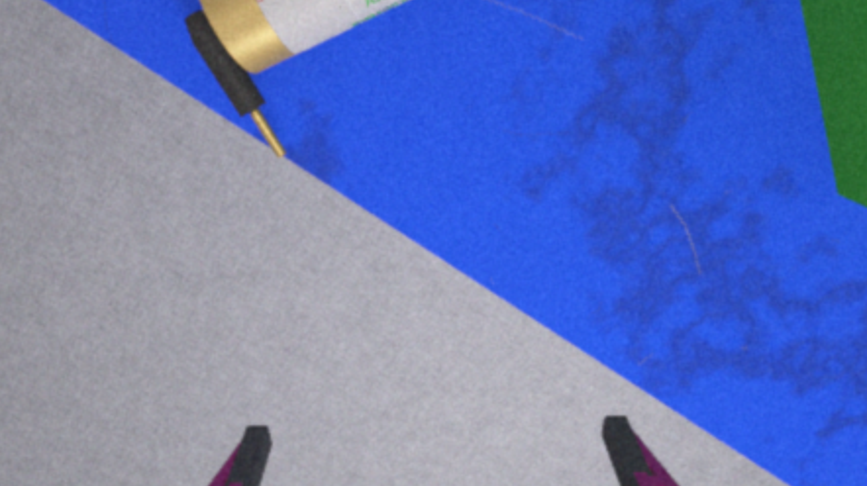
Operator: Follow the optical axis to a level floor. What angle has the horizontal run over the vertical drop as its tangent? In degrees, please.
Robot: 21
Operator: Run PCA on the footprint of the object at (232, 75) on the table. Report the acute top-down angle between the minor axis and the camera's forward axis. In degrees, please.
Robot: 62
